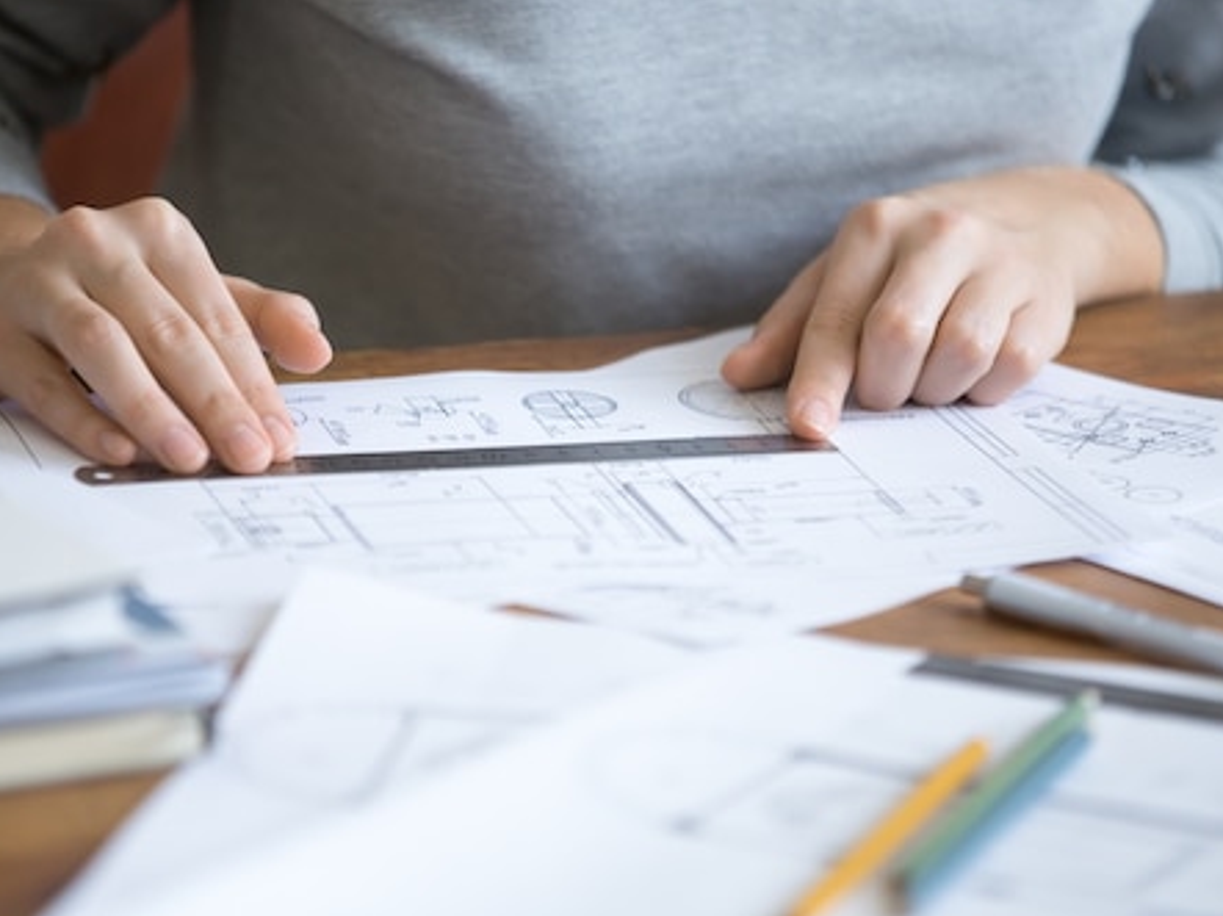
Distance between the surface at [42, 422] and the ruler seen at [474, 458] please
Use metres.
0.16 m
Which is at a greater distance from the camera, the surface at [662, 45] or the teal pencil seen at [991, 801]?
The surface at [662, 45]
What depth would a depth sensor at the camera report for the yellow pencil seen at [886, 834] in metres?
0.92 m
